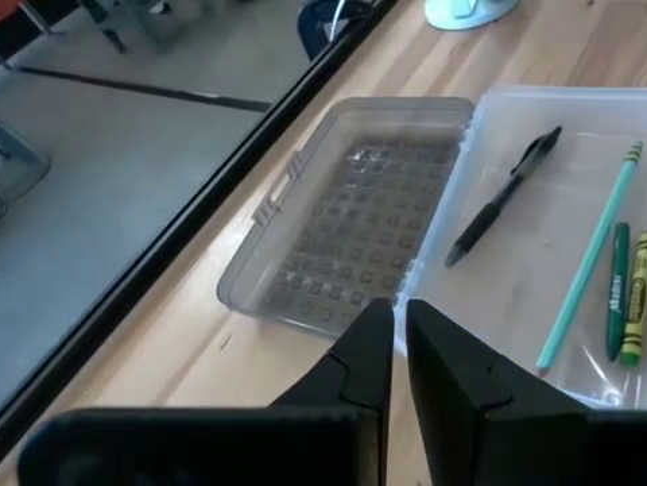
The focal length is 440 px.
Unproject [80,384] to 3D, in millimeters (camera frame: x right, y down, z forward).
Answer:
(-186, 109, 351)

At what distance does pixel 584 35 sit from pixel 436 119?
16.1cm

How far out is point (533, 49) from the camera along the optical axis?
1.279ft

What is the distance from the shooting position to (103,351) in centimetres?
36.4

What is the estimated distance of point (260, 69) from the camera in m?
2.489

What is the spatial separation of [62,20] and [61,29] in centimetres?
11.6

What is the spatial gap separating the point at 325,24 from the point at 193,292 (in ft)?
1.178

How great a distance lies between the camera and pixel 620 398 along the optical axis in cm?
20.0

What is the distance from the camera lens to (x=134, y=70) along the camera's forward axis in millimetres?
3150

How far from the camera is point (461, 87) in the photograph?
39.5cm

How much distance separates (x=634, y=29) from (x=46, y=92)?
4.008 metres

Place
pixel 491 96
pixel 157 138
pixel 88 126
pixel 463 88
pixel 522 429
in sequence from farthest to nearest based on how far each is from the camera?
pixel 88 126 > pixel 157 138 > pixel 463 88 > pixel 491 96 > pixel 522 429

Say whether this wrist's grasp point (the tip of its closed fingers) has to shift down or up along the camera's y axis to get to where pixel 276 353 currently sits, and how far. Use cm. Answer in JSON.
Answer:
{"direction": "down", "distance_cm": 5.4}

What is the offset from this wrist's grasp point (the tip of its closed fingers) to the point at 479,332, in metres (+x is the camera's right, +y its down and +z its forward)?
(0.071, 0.032, 0.140)

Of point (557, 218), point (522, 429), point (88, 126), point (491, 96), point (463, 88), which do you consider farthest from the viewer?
point (88, 126)

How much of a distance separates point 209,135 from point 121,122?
78.6 centimetres

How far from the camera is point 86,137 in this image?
275.6 centimetres

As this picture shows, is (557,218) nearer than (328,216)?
Yes

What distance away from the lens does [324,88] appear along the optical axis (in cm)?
48.0

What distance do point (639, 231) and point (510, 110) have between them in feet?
0.481

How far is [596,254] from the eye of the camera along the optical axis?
243mm

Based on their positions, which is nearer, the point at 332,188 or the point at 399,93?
the point at 332,188

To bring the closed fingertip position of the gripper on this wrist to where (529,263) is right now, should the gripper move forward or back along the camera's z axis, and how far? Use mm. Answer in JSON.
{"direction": "forward", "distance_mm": 153}

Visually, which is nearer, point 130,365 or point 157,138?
point 130,365

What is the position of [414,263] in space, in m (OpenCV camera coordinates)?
(0.054, 0.012, 0.254)

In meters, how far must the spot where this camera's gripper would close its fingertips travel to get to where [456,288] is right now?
0.175

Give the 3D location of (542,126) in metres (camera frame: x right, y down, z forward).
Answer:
(0.171, -0.091, 0.326)
